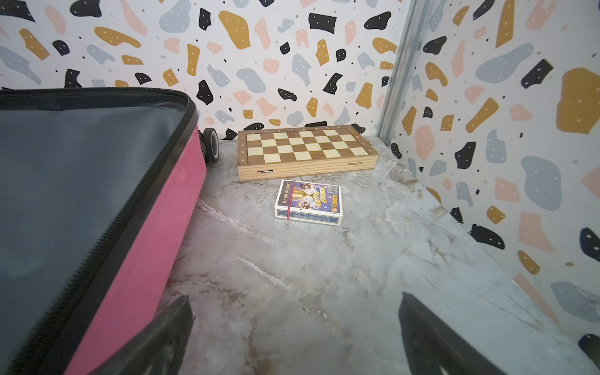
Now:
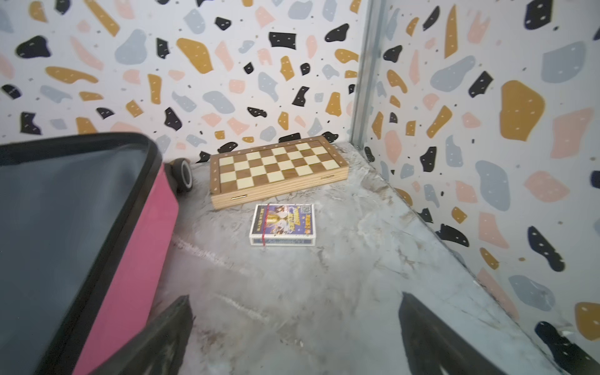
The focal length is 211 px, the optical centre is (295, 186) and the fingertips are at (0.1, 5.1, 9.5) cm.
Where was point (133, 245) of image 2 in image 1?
[161, 201]
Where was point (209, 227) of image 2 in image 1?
[233, 196]
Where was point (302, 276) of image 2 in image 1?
[327, 251]
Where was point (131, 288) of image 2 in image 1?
[157, 241]
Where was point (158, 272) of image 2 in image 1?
[183, 229]
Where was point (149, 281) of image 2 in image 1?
[174, 237]
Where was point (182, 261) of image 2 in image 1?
[206, 223]
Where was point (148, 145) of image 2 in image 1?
[187, 103]
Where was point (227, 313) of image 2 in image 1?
[249, 276]
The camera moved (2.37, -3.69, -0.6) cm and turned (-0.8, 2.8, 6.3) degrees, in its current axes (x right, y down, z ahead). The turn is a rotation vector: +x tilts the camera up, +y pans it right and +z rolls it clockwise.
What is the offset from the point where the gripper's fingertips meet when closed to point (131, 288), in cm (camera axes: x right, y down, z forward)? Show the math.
Match in image 1: (157, 241)
Lens distortion: small, but non-square pixels can throw off triangulation
Estimated depth ~ 18.4 cm
Right of the camera ~ -14.4 cm
Down from the camera ~ 8.4 cm
From the fingertips = (right, down, depth) - fingertips = (-14.4, 8.4, 18.4) - (0.1, 5.1, 9.5) = (-14.5, 3.3, 8.9) cm
Between the fingers? no
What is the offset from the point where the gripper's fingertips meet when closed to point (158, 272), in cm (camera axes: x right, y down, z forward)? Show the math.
Match in image 1: (183, 229)
Lens distortion: small, but non-square pixels can throw off triangulation
Estimated depth ~ 22.9 cm
Right of the camera ~ -15.0 cm
Down from the camera ~ 8.7 cm
From the fingertips = (right, down, depth) - fingertips = (-15.0, 8.7, 22.9) - (0.1, 5.1, 9.5) = (-15.1, 3.6, 13.4) cm
Between the fingers? no
